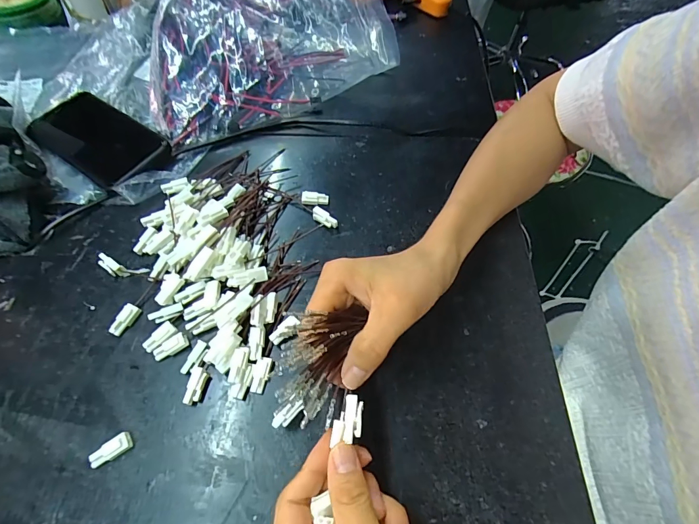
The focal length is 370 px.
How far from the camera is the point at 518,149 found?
298 mm

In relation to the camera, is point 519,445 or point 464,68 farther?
point 464,68

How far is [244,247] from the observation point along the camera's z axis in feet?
0.97

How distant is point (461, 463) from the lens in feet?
0.80

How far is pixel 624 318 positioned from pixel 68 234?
475 millimetres

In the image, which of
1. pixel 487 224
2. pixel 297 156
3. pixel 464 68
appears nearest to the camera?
pixel 487 224

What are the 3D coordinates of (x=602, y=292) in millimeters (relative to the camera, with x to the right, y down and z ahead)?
(211, 25, 307)

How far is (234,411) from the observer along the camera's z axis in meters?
0.26

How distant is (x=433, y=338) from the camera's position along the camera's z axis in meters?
0.28

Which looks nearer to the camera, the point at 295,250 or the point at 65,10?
the point at 295,250

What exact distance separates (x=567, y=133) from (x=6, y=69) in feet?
2.09

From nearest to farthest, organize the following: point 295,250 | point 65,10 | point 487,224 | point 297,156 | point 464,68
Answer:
point 487,224
point 295,250
point 297,156
point 464,68
point 65,10

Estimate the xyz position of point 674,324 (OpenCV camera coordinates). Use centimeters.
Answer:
(20.2, 3.9, 22.9)

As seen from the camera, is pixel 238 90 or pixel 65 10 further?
pixel 65 10

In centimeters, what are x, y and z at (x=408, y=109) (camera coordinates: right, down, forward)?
(6.7, -17.3, 41.9)

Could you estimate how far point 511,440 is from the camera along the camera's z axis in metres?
0.25

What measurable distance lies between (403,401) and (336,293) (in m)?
0.10

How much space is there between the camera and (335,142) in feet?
1.29

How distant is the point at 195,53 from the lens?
1.274 ft

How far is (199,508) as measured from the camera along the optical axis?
0.23 metres

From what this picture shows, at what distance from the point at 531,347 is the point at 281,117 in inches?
13.39

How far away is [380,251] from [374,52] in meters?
0.29

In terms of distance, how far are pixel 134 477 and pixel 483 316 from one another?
10.62 inches
